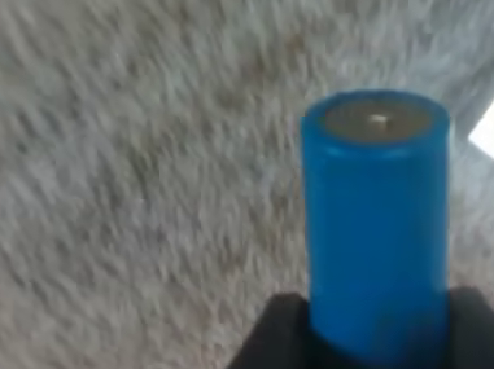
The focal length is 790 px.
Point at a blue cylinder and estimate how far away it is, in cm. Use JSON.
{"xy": [375, 146], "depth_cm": 7.5}
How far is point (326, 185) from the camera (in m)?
0.078
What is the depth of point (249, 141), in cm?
18.8
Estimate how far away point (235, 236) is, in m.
0.191
